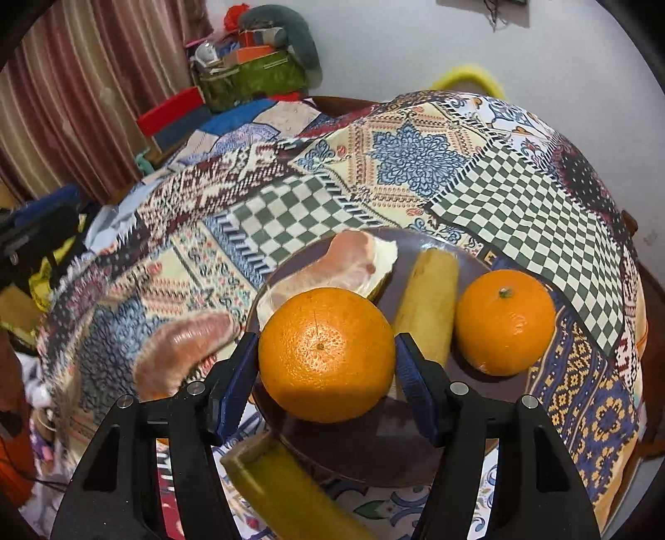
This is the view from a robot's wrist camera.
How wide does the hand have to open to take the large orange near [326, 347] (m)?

roughly 0.058 m

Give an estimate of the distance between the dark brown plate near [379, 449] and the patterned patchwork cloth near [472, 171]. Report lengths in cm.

roughly 30.5 cm

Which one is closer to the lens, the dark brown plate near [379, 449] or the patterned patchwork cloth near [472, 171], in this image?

the dark brown plate

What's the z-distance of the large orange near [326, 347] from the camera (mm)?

roughly 96 mm

